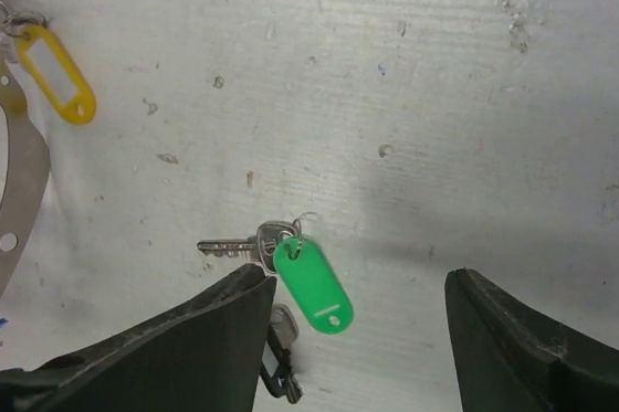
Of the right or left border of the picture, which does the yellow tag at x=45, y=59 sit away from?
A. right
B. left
A. right
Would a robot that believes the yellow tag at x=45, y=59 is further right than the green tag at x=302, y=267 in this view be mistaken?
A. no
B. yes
B. yes
